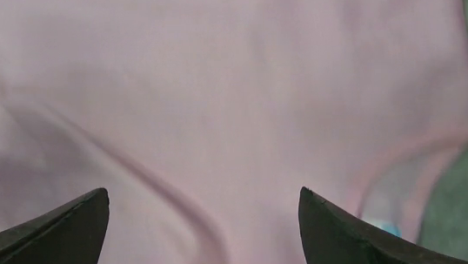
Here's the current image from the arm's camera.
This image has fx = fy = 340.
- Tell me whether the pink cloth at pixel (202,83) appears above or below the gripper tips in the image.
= above
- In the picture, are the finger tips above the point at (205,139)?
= no
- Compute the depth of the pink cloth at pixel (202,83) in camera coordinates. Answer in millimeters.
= 322
